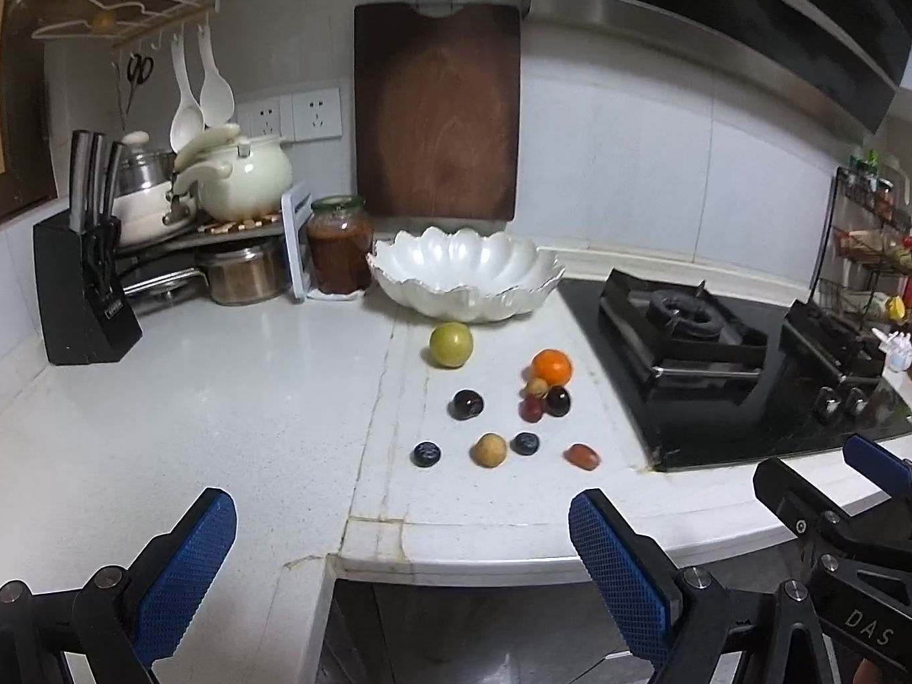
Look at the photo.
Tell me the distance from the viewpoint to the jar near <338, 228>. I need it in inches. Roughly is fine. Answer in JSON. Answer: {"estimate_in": 22}
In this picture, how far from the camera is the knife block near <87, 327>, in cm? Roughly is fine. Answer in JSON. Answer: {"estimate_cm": 45}
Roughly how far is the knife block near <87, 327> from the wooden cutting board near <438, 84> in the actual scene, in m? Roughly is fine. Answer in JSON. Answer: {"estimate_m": 0.64}
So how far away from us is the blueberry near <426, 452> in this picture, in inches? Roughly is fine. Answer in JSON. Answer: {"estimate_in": 13}
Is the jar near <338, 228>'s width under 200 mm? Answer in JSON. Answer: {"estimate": true}
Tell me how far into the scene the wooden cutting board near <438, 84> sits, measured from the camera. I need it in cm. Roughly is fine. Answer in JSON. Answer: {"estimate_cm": 53}
